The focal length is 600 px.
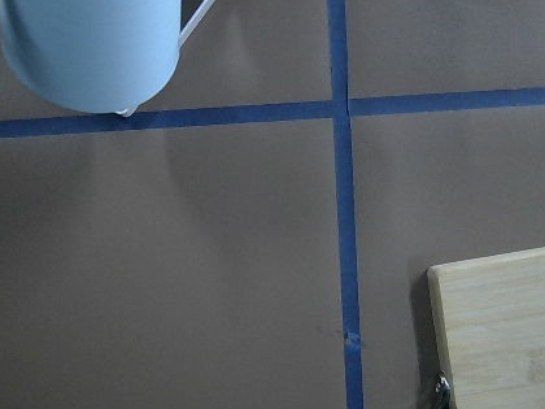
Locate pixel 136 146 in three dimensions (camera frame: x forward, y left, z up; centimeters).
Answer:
(34.8, 7.8, 3.4)

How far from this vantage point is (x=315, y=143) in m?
0.353

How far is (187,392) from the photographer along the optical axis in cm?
34.6

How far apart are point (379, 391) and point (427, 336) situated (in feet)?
0.140

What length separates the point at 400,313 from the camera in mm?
354

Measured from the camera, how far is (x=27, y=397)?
34.1cm

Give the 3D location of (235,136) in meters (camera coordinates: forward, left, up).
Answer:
(0.351, 0.021, 0.039)

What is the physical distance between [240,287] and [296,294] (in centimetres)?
3.3

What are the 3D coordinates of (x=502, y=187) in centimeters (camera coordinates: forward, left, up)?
(35.7, -13.2, 0.9)

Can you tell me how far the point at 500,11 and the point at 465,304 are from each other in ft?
0.551

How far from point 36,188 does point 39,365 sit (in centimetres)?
10.3

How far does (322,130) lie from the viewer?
35.3 cm

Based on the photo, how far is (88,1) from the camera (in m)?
0.206

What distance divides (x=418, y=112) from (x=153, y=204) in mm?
161

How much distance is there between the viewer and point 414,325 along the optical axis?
1.161 ft

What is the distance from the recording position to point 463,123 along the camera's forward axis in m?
0.357

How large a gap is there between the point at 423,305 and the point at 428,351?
0.027m

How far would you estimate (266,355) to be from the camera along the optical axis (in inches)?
13.74
